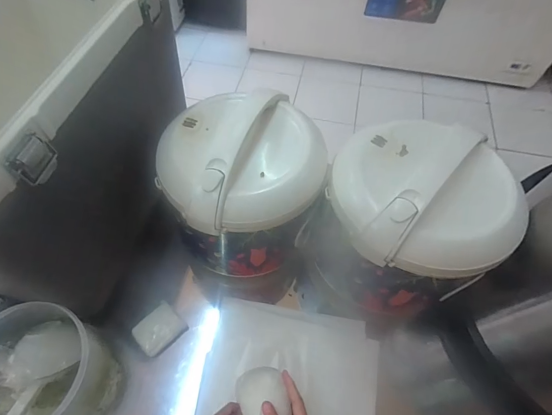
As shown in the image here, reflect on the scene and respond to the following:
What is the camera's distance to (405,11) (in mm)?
2028

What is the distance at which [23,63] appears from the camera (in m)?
0.556

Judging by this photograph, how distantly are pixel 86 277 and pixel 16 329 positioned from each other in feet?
0.379

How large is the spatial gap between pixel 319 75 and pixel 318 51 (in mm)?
163

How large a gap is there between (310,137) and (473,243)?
9.59 inches

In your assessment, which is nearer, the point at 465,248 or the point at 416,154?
the point at 465,248

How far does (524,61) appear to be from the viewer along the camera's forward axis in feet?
7.045

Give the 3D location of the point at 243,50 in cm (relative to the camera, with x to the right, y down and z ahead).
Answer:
(-25.4, -115.0, 244.4)

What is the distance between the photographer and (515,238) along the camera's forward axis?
422 millimetres

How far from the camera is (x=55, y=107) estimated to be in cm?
32.4

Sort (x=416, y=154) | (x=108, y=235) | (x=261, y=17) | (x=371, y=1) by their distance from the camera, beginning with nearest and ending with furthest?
(x=416, y=154)
(x=108, y=235)
(x=371, y=1)
(x=261, y=17)

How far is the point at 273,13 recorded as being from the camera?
7.307 ft

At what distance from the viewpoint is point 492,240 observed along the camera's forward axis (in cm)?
41.5

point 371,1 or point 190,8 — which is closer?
point 371,1

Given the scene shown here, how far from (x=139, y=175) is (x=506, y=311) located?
61.0 cm

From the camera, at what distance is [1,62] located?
512mm

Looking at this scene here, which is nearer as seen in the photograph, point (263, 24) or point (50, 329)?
point (50, 329)

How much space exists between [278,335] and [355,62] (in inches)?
87.19

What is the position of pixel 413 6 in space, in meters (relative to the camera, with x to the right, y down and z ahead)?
(0.766, -1.138, 2.006)

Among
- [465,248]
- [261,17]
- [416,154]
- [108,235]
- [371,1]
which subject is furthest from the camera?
[261,17]

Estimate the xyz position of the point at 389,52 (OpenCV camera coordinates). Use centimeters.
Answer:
(70.7, -97.8, 221.1)

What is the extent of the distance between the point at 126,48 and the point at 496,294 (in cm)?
62.7

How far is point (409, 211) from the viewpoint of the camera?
1.295 feet
